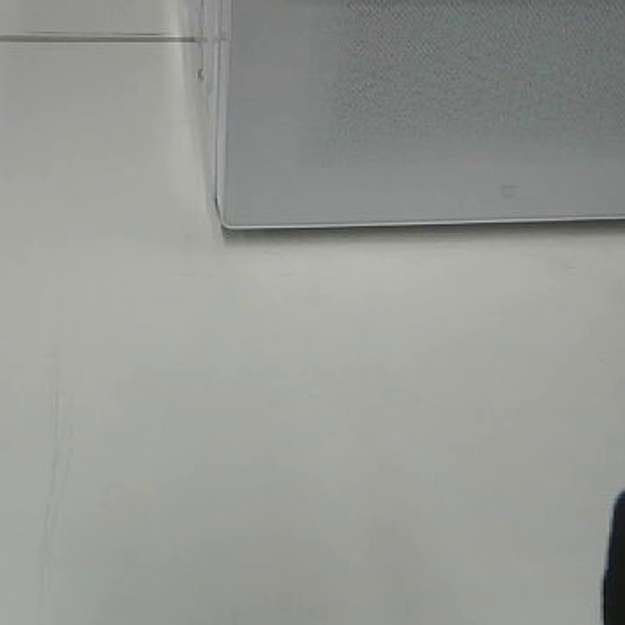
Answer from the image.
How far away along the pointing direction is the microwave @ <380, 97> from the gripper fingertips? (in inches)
15.2 in
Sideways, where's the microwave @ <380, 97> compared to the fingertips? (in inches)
2.7 in to the right
